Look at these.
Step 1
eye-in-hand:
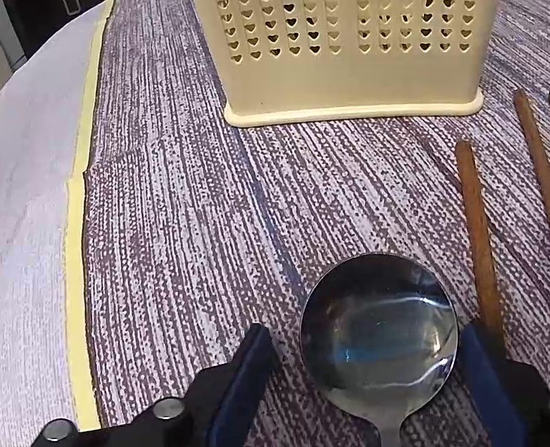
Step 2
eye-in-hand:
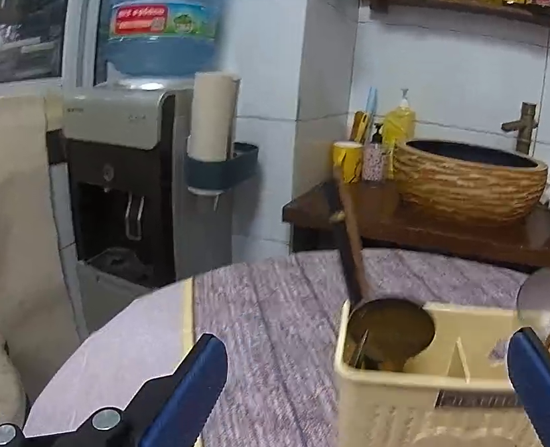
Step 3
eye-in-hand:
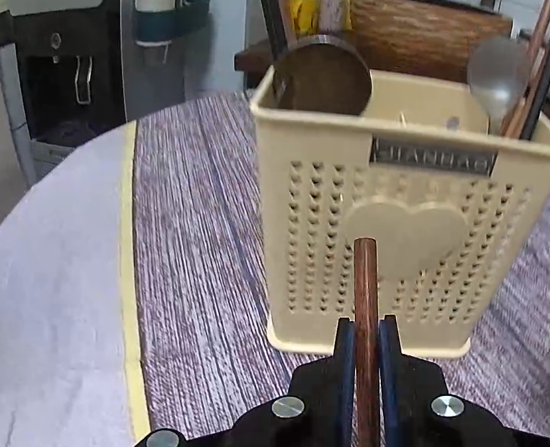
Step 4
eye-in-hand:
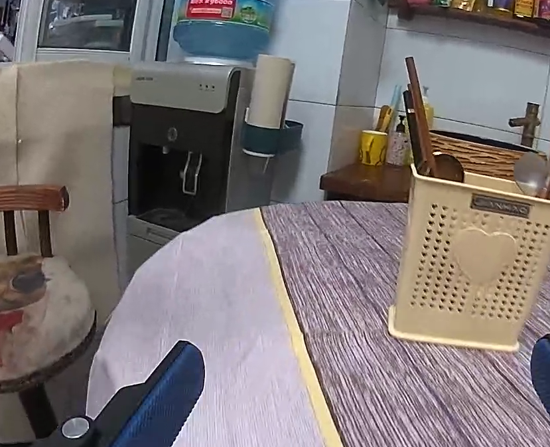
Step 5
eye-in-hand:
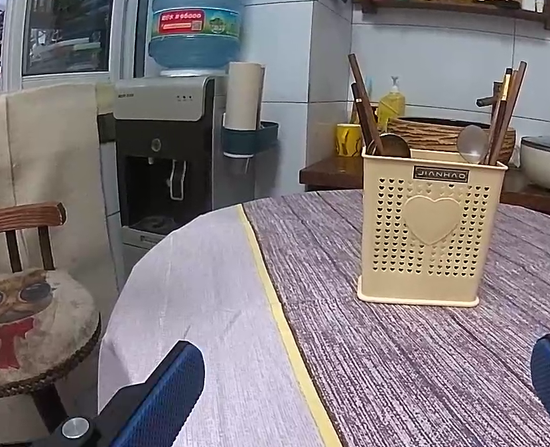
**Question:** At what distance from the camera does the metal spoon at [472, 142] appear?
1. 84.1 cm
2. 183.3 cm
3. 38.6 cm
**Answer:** 3

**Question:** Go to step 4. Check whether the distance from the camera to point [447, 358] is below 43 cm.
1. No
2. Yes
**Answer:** 2

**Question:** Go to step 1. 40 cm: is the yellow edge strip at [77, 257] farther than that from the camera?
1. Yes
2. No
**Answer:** 2

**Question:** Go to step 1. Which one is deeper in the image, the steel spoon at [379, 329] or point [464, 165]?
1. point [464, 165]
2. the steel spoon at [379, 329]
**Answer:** 1

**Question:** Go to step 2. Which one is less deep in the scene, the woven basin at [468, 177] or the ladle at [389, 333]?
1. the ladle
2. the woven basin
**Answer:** 1

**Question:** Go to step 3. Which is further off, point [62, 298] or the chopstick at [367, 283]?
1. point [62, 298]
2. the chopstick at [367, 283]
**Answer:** 1

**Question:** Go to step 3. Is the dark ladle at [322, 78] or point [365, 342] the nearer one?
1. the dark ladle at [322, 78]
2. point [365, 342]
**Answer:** 2

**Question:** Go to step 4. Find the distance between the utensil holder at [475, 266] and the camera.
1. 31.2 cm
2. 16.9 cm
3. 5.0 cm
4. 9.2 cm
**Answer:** 1

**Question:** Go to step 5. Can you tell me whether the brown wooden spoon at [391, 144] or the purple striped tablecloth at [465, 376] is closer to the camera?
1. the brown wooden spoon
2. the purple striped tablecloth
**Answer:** 2

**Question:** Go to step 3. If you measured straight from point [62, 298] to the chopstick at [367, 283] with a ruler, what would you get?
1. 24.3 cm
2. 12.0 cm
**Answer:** 1

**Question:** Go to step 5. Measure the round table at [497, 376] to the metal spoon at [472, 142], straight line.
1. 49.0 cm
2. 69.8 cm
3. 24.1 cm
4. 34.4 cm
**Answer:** 3

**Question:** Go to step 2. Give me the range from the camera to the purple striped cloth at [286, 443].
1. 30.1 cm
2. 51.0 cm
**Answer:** 1

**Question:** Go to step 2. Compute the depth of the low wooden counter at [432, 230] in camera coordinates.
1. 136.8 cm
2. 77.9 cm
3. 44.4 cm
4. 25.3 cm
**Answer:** 2

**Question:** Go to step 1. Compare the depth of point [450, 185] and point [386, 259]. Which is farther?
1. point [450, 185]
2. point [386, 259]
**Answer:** 1

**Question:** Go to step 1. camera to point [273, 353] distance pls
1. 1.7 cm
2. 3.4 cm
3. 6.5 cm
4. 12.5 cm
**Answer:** 4

